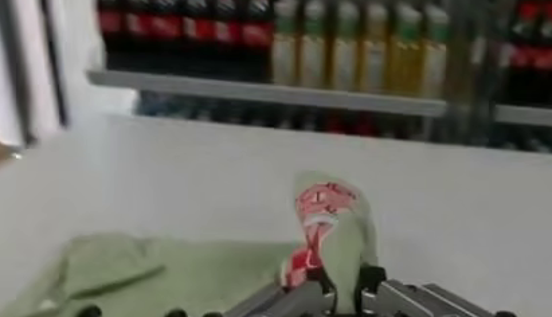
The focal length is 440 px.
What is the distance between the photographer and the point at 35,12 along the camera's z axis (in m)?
1.79

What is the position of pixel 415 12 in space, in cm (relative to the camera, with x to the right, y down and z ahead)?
(33.1, -34.3, 102.4)

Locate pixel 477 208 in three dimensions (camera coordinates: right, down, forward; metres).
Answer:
(0.215, 0.054, 0.454)

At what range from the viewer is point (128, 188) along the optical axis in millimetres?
470

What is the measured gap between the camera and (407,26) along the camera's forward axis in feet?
3.33

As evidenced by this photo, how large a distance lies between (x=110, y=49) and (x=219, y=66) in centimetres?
27.3

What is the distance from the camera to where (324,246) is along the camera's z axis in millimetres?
244

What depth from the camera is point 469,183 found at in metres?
0.50

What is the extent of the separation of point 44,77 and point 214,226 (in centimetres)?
176.7

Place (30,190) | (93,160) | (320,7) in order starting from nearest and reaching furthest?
(30,190)
(93,160)
(320,7)

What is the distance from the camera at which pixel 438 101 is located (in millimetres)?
1029

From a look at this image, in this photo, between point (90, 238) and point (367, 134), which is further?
point (367, 134)

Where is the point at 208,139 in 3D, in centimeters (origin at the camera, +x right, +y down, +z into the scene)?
(-8.6, -2.5, 59.4)

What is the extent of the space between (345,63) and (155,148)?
0.62 metres

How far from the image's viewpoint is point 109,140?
0.58 metres

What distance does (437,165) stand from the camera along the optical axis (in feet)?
1.78

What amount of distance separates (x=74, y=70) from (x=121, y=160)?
139.7 centimetres

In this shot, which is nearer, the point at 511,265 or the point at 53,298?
the point at 53,298

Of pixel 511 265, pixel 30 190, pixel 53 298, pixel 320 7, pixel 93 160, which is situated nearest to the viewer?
pixel 53 298

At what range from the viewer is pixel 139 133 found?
1.966ft

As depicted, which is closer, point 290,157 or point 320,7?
point 290,157

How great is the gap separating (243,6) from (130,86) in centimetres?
34.9

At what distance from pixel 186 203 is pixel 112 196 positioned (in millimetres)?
74
